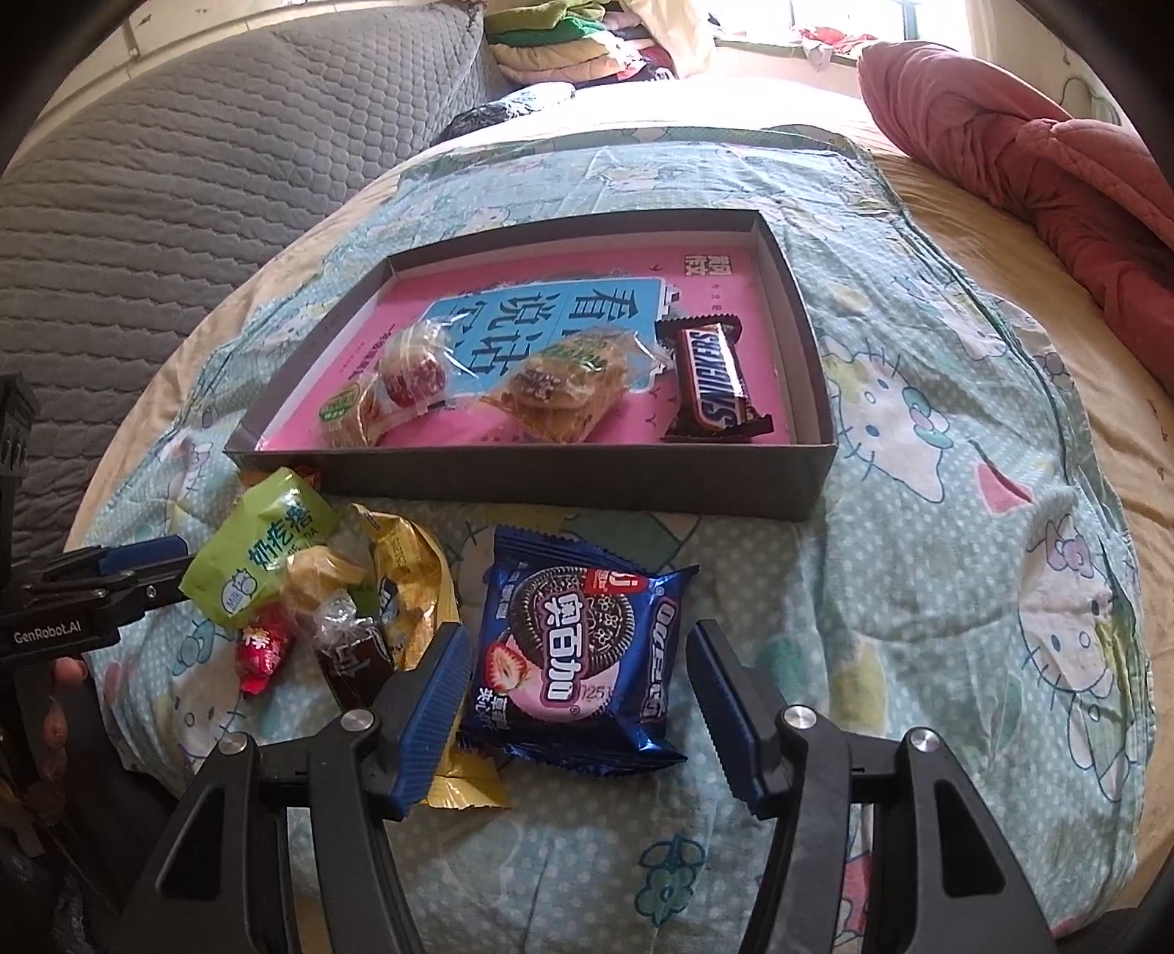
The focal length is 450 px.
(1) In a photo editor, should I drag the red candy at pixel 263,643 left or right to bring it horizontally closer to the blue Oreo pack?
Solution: right
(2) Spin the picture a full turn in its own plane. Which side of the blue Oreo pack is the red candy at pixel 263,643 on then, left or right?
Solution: left
